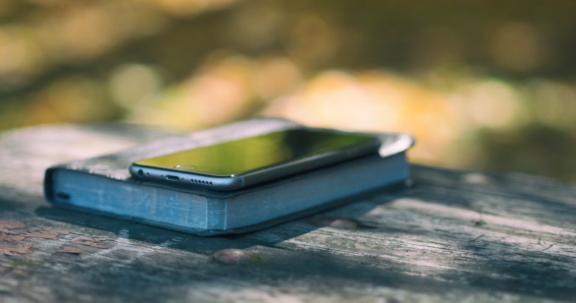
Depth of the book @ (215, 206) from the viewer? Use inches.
~21.0 in

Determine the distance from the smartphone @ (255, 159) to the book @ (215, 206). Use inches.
~1.8 in

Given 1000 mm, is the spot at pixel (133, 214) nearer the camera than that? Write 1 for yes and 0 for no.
1

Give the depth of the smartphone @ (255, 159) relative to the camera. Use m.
~0.568 m

